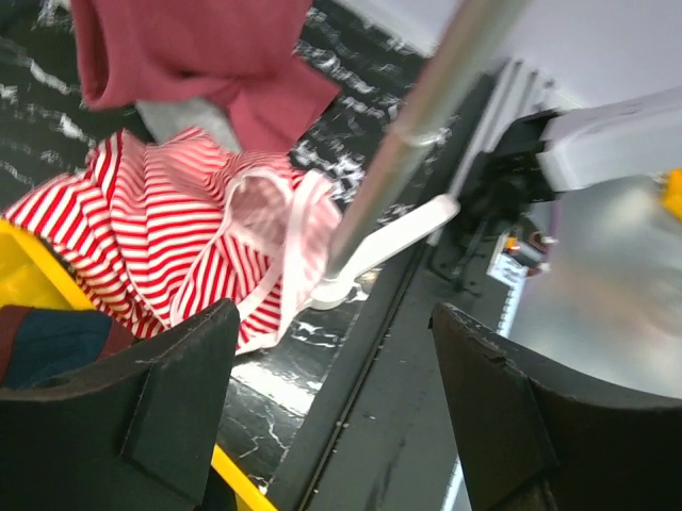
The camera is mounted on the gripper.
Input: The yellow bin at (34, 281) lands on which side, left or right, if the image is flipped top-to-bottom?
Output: left
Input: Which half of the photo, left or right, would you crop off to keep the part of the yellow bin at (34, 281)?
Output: right
